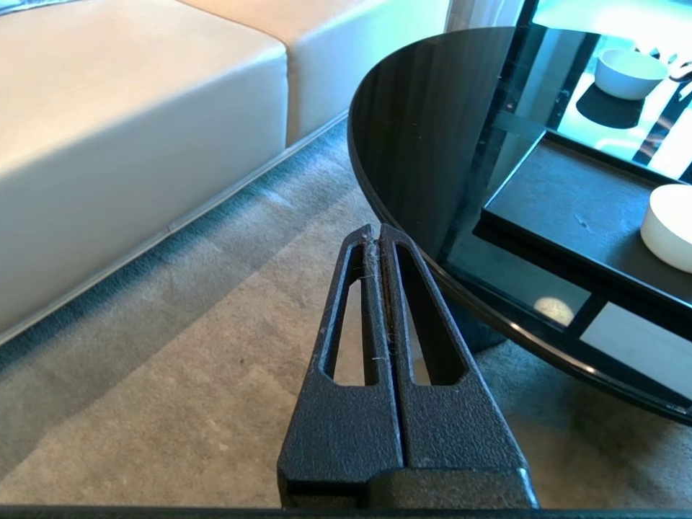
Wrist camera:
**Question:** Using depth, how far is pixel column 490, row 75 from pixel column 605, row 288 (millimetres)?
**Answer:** 520 mm

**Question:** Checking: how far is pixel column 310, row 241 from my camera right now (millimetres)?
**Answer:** 1199 mm

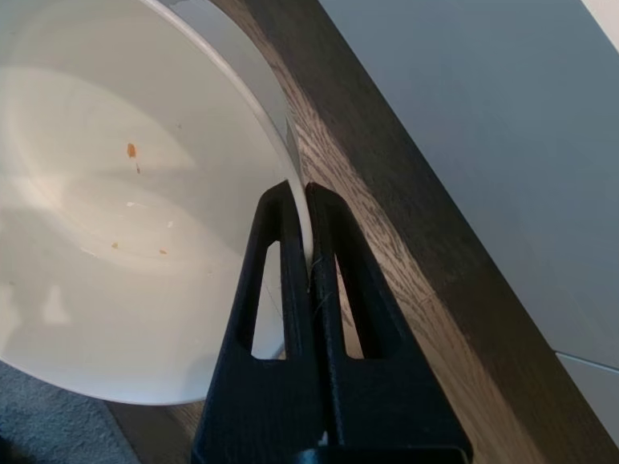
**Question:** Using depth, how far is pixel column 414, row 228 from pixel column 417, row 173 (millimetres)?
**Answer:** 73 mm

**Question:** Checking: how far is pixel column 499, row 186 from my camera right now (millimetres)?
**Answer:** 473 mm

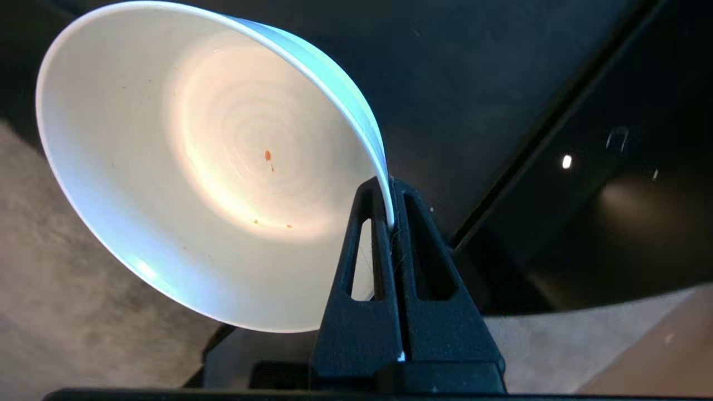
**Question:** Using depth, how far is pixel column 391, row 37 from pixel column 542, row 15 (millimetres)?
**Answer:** 97 mm

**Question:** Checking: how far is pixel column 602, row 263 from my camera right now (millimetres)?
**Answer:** 275 mm

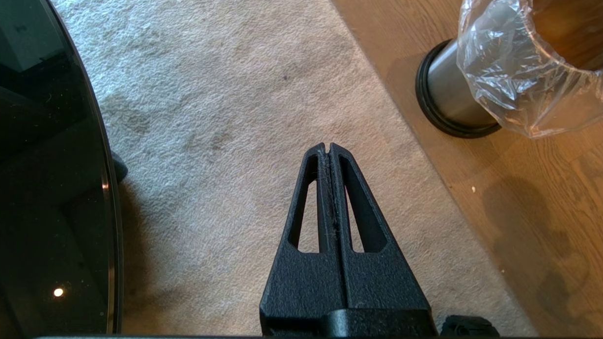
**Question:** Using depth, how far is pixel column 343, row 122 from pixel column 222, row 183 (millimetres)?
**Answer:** 296 mm

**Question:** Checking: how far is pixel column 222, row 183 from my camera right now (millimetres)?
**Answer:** 683 mm

